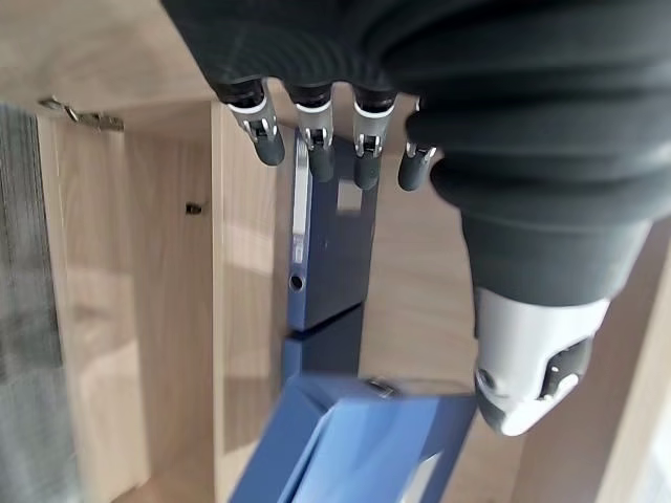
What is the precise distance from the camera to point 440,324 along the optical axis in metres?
0.64

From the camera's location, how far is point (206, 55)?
77mm

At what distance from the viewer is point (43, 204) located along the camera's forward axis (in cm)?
55.0

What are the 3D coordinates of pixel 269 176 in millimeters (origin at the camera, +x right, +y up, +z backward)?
(-94, 122, -429)

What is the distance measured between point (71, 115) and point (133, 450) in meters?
0.68

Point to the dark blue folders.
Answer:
(327, 237)

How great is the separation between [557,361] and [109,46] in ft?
1.30

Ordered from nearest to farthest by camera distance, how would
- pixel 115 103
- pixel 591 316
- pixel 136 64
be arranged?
pixel 591 316 → pixel 136 64 → pixel 115 103

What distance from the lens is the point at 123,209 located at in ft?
2.08

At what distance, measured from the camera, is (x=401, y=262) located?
65.3 cm

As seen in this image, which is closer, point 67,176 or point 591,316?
point 591,316

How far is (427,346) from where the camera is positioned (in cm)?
65.4

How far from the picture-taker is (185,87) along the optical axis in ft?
1.10

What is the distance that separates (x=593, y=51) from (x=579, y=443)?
0.35 metres

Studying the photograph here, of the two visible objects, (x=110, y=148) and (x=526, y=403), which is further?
(x=110, y=148)

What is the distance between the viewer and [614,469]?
24.4 cm

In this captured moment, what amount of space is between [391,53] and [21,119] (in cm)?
73.1

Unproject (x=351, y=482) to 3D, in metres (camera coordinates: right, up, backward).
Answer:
(0.007, -0.142, -0.220)
